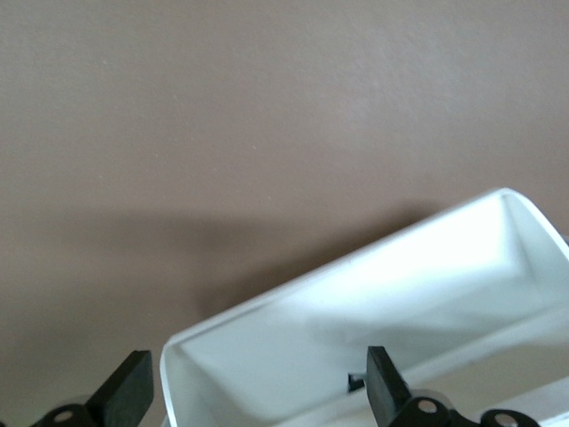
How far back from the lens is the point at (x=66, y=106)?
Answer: About 12.3 inches.
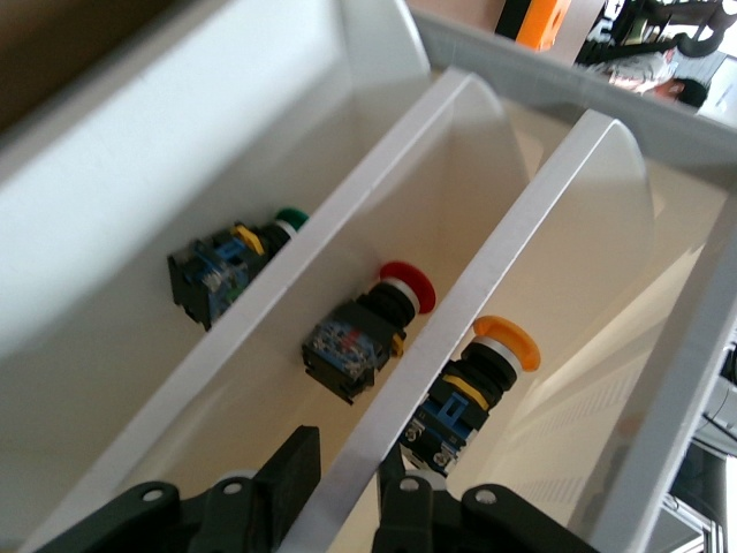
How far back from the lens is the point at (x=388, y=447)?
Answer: About 5.1 inches.
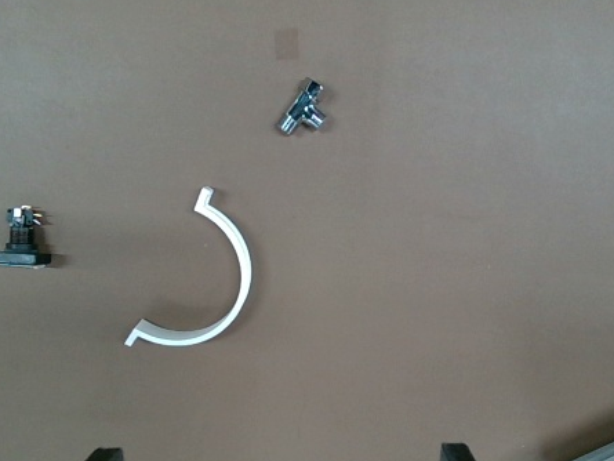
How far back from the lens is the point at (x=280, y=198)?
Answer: About 22.5 inches.
